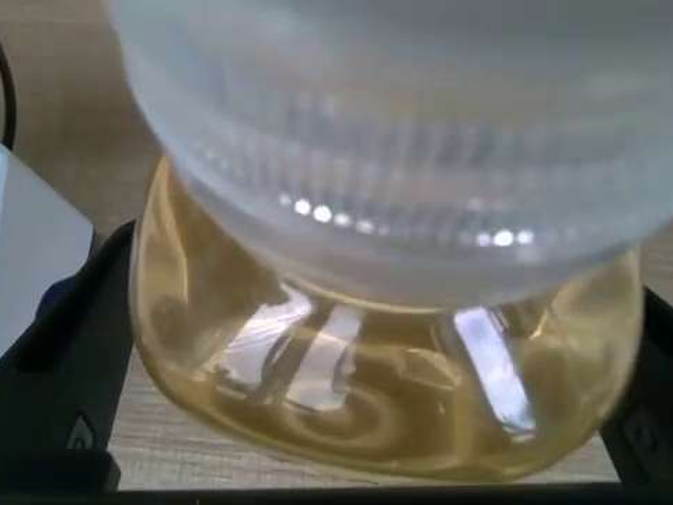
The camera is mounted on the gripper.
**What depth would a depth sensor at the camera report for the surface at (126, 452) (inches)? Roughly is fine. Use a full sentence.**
In this image, the depth of the surface at (126, 452) is roughly 6 in.

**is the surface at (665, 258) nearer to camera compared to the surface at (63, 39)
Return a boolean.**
true

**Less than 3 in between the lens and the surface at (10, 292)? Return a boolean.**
false

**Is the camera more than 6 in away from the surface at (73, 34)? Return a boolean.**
true

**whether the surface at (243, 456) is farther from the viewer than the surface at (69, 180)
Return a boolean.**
false

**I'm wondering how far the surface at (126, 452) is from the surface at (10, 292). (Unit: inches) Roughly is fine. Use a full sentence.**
The real-world distance between the surface at (10, 292) and the surface at (126, 452) is approximately 3 in.

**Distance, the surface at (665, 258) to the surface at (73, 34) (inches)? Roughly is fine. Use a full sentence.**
The segment joining the surface at (665, 258) and the surface at (73, 34) has a length of 12 in.

